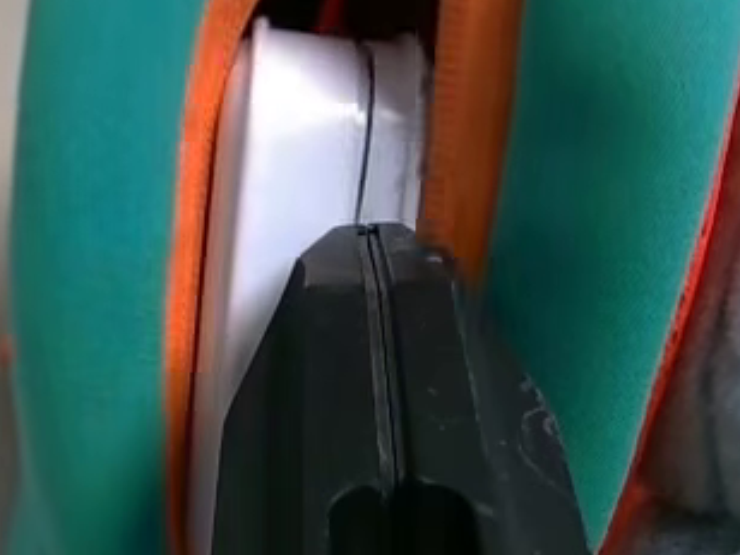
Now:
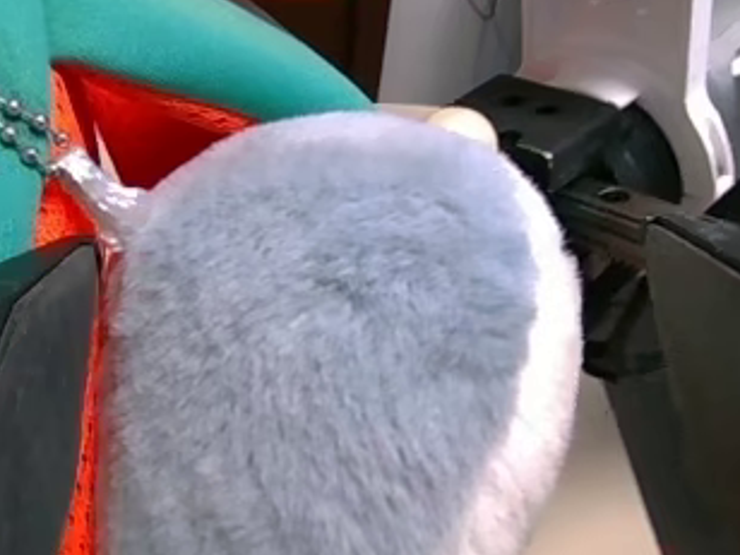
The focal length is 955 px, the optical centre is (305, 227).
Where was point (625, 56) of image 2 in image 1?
out of view
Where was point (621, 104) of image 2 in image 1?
out of view
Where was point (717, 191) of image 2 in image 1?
out of view
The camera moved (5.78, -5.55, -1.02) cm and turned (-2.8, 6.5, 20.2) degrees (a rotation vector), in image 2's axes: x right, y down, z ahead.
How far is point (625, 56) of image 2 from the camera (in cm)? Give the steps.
Same point in image 1: out of view, so can't triangulate
Depth ≈ 23.6 cm
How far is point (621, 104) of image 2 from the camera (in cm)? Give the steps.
Same point in image 1: out of view, so can't triangulate
Depth ≈ 23.4 cm
